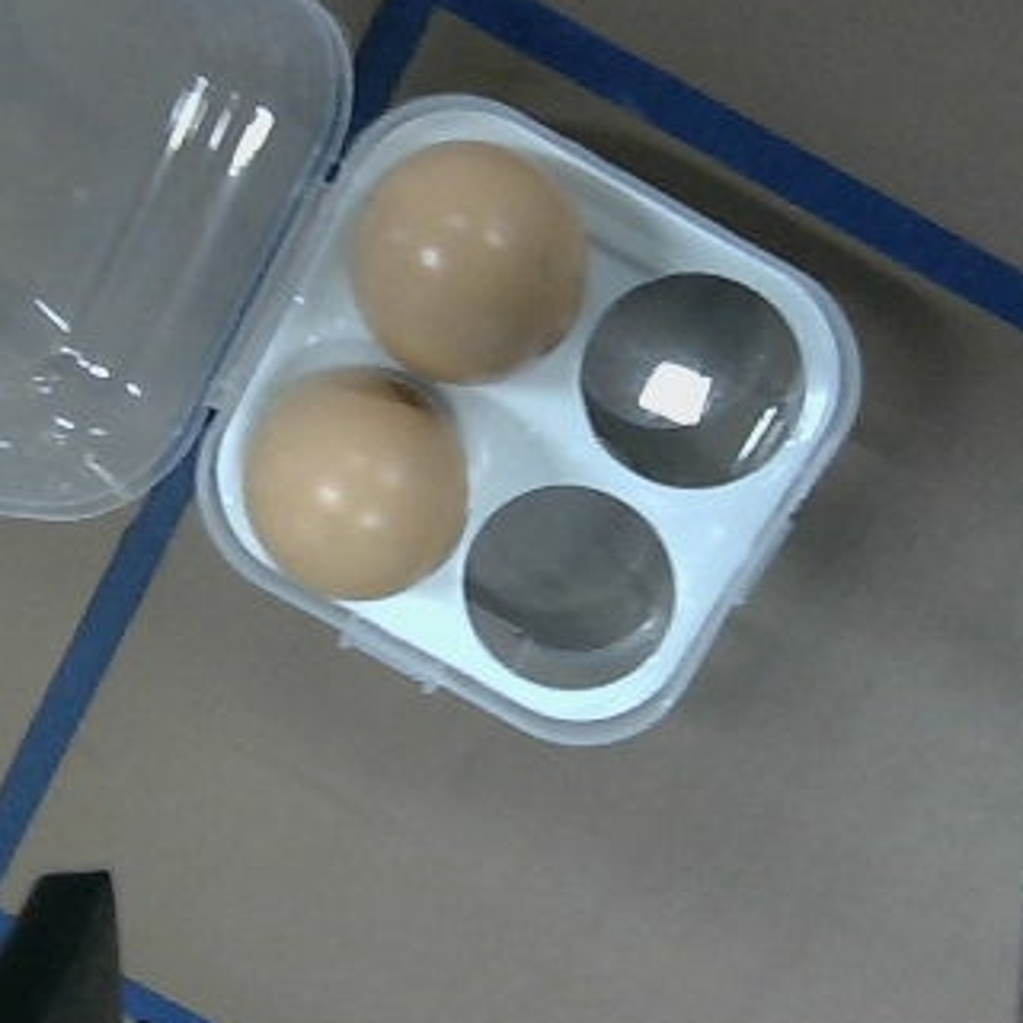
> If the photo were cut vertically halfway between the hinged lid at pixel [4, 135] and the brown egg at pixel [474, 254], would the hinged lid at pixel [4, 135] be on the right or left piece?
Left.
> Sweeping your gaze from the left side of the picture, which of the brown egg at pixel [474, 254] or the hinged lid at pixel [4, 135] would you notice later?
The brown egg.
